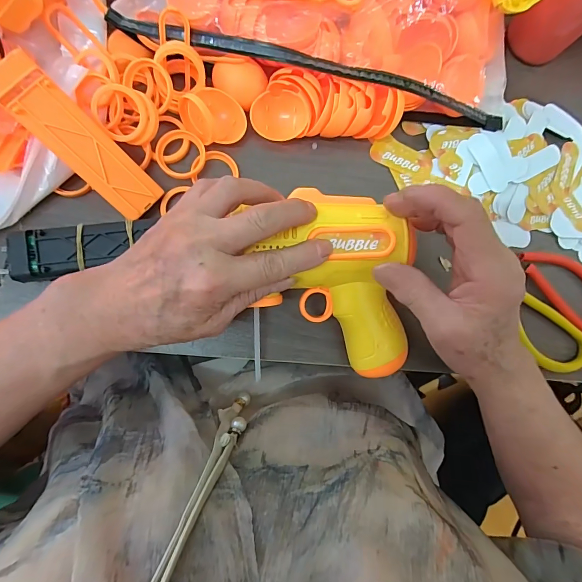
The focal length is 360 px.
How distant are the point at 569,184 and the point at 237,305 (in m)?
0.31

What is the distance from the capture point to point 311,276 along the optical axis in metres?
0.23

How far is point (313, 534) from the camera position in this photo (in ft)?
0.52

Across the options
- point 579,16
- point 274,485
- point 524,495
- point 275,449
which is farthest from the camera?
point 579,16

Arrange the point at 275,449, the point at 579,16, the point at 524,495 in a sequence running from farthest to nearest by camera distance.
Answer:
1. the point at 579,16
2. the point at 524,495
3. the point at 275,449

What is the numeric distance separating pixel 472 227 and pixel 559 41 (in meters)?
0.24

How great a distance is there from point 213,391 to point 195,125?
0.634 feet

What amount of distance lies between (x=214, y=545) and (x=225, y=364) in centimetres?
15.0

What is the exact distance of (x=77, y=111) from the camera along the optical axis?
0.23 m

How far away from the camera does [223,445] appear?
0.666 ft

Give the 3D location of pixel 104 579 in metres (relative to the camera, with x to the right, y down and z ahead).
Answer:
(-0.069, 0.107, 0.132)

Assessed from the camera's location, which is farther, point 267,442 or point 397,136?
point 397,136

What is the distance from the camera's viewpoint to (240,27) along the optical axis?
0.826 feet

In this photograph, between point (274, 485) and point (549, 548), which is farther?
point (549, 548)

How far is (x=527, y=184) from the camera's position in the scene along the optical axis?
0.30m

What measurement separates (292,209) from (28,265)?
17.5cm

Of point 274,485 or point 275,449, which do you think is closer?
point 274,485

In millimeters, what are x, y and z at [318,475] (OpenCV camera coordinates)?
(16, 103, 198)

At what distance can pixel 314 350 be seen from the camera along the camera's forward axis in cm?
27.5

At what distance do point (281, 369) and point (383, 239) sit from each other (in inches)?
5.16

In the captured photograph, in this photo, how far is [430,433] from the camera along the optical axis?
0.40m

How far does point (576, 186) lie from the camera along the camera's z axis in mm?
310

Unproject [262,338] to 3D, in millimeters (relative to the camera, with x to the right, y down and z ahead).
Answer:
(-22, 36, 268)
